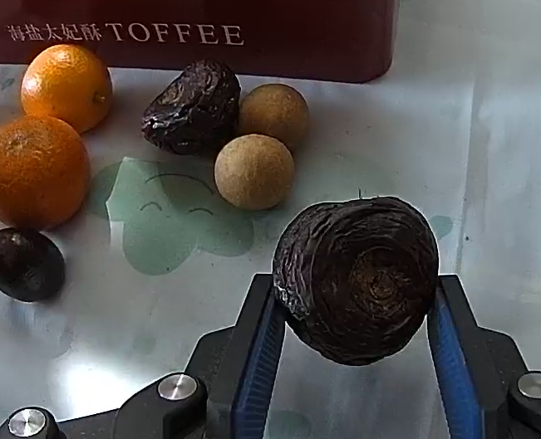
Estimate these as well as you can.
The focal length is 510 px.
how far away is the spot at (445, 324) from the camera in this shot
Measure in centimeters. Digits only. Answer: 9.8
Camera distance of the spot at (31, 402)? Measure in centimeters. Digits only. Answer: 14.6
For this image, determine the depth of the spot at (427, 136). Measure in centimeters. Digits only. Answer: 17.6
